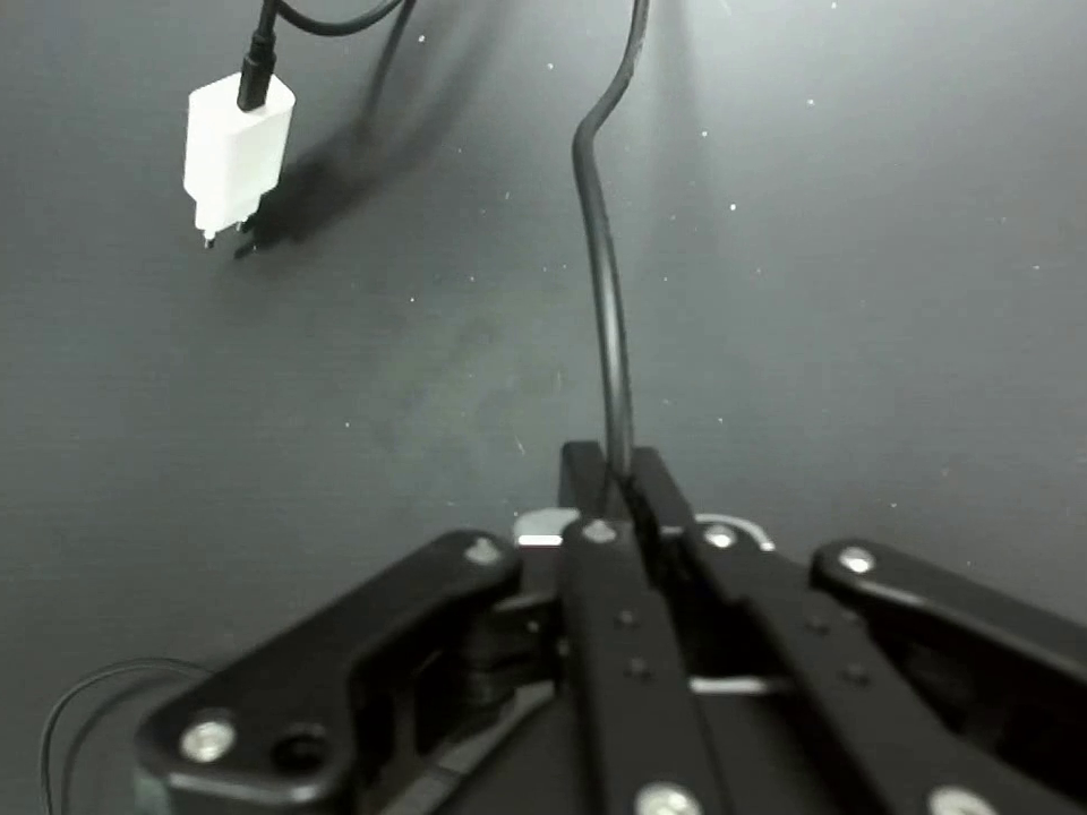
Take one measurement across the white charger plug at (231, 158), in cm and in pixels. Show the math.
Actual span ≈ 3.9 cm
Edges: (186, 156), (281, 162)
Apparent span = sqrt((281 - 186)^2 + (162 - 156)^2) = 95 px
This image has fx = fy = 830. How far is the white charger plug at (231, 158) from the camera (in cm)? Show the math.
Distance from the camera = focal length * actual span / apparent span = 830 * 3.9 / 95 = 34.1 cm
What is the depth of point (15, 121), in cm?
43.6
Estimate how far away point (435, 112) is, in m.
0.358
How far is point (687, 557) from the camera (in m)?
0.126
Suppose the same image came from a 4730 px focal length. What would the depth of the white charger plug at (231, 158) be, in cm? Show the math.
Distance from the camera = focal length * actual span / apparent span = 4730 * 3.9 / 95 = 194.2 cm
